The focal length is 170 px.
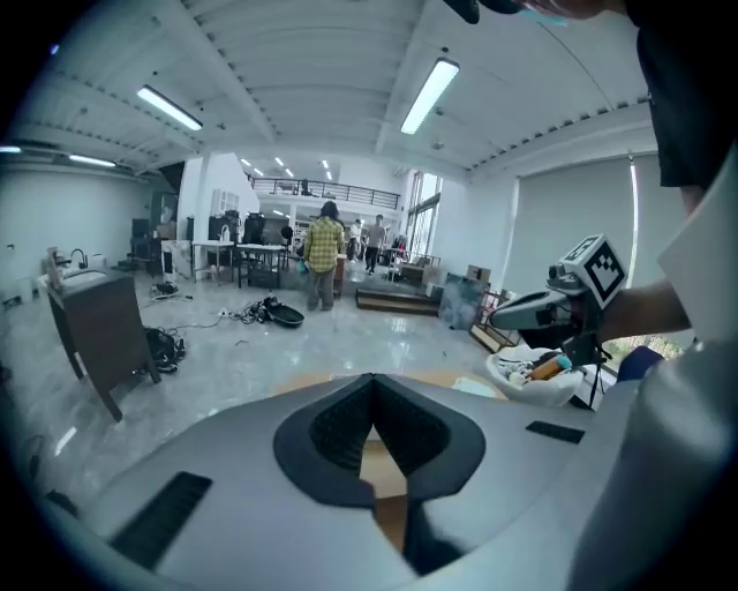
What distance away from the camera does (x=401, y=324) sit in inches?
100.00

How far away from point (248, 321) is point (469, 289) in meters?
3.064

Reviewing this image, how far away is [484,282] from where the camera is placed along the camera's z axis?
8.445ft

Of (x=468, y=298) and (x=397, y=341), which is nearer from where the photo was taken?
(x=397, y=341)

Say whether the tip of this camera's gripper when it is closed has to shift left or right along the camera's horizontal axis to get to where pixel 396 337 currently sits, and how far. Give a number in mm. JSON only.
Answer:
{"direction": "right", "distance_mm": 323}

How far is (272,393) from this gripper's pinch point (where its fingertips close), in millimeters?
1312

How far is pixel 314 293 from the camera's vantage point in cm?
243.3

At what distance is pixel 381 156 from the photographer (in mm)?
2785

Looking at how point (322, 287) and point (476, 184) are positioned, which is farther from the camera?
point (476, 184)

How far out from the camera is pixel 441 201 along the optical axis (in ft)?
13.886

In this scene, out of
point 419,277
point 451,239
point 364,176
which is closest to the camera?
point 451,239

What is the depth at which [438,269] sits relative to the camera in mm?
3964

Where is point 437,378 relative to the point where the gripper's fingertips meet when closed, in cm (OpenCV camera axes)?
(32.6, 38.5, 66.1)

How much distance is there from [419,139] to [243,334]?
381.9cm

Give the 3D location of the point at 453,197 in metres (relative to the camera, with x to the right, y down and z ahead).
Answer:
(2.019, -2.198, 3.674)

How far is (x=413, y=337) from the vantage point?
2188mm

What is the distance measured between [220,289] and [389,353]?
3126 millimetres

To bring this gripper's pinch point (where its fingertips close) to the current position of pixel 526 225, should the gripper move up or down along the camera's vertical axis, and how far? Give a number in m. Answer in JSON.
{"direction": "up", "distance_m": 1.018}

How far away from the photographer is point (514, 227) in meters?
2.230

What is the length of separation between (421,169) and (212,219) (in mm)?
4494

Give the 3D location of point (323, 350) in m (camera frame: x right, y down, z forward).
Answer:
(-0.459, 0.607, 1.639)

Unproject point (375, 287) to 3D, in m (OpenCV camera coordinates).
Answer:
(0.112, -0.025, 3.514)

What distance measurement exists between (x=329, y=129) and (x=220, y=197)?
3617 millimetres

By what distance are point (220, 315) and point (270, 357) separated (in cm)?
111.2

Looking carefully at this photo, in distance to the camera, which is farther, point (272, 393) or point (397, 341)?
point (397, 341)

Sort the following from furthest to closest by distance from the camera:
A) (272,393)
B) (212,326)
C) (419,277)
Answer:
(419,277) → (212,326) → (272,393)

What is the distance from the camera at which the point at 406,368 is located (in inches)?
60.97
